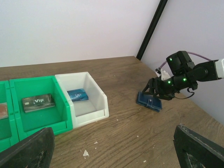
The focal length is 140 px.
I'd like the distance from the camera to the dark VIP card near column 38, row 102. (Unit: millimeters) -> 426 millimeters
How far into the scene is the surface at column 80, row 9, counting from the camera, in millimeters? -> 560 millimeters
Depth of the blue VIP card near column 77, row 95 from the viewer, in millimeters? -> 505 millimeters
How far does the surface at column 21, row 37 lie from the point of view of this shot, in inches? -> 19.7 inches
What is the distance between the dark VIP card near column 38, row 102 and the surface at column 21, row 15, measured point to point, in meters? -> 0.303 meters
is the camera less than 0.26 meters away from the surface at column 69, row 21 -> no
